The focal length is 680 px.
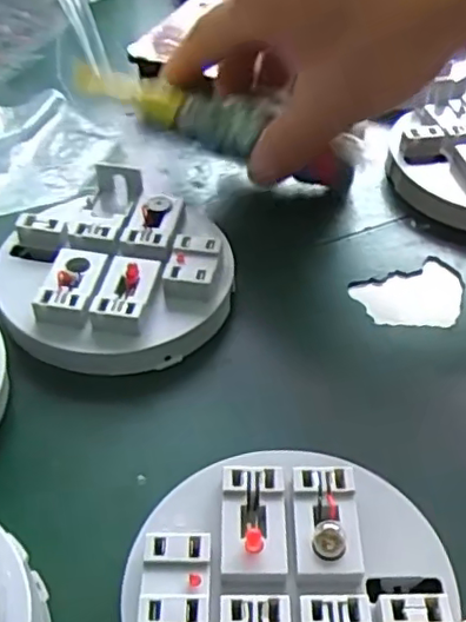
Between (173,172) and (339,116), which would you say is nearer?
(339,116)

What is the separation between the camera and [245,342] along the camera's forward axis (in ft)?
0.99

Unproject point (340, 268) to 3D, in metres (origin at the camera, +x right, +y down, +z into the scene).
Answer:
(0.052, -0.020, 0.332)

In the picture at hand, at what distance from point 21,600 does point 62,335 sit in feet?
0.39

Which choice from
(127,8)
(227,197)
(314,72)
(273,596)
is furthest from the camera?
(127,8)

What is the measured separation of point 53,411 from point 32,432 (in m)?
0.01

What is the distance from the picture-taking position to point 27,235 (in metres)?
0.32

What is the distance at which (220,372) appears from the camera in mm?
293

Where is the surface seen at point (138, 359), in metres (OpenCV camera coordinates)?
(-0.039, 0.020, 0.281)

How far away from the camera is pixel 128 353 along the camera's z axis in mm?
277

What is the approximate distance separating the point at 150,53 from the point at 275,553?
12.59 inches

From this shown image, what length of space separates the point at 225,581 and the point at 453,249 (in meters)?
0.21

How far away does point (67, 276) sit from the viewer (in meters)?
0.29

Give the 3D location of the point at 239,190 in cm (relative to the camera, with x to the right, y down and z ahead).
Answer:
(0.4, -6.2, 36.8)

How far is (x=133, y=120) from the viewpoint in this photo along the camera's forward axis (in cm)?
39.8

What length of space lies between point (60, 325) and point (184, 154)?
0.15 meters

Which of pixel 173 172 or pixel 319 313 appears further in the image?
pixel 173 172

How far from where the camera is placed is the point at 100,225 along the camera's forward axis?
0.32 m

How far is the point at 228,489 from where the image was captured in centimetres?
22.2

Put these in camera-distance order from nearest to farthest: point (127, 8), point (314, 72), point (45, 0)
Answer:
point (314, 72) → point (45, 0) → point (127, 8)

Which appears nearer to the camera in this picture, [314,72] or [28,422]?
[28,422]

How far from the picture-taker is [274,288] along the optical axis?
0.32 meters

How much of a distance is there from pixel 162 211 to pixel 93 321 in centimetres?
7.0
